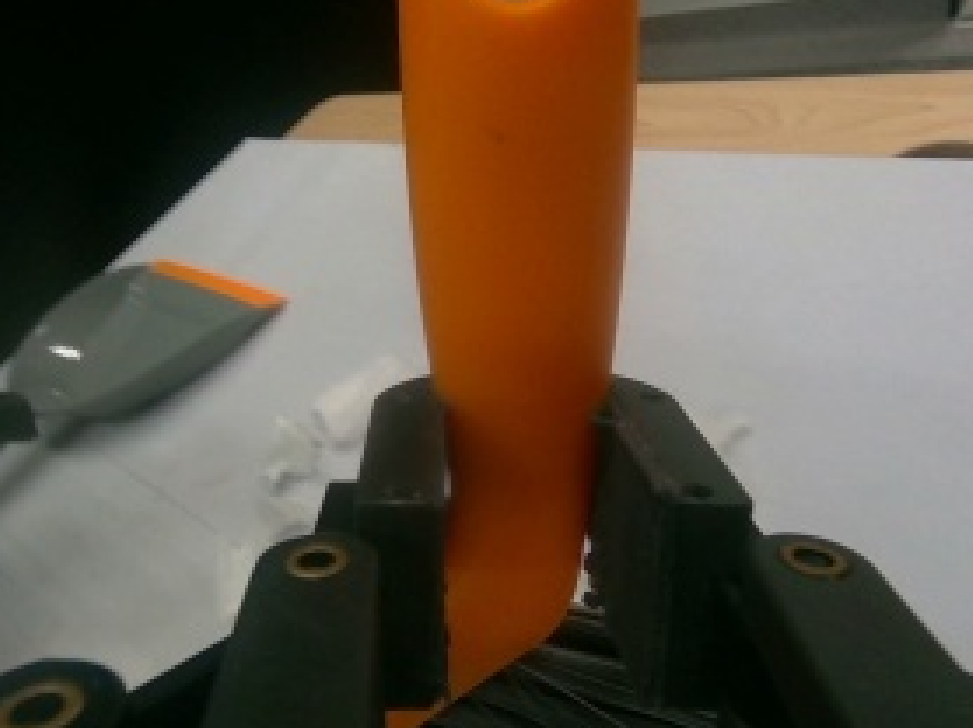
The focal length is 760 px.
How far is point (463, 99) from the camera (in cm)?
8.0
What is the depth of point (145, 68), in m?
0.71
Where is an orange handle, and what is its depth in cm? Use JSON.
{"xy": [519, 64], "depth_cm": 7.7}
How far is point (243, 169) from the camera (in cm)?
64.1
